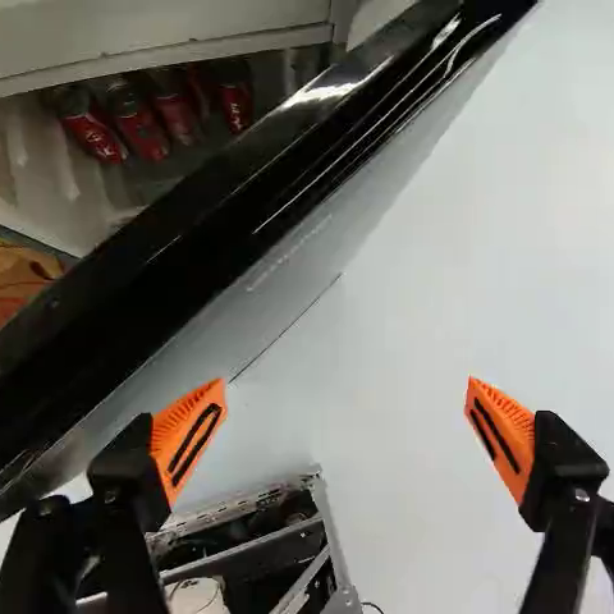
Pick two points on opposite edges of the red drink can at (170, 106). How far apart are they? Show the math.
True size ≈ 4.4 cm
Opposite edges: (159, 113), (186, 99)
Size in the image = √((186 - 159)² + (113 - 99)²) = 30 px
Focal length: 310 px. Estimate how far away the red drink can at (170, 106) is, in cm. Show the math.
Distance = focal length × true size / size in the image = 310 × 4.4 / 30 = 45.5 cm
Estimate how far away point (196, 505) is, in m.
0.815
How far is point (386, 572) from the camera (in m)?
0.886
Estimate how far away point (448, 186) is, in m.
1.041
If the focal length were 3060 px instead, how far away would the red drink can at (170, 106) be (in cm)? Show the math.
Distance = focal length × true size / size in the image = 3060 × 4.4 / 30 = 448.8 cm
